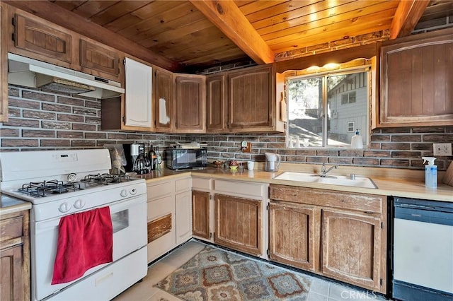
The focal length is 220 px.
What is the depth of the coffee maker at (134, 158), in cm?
236.7
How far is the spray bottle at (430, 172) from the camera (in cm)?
166.3
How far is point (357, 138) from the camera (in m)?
2.242
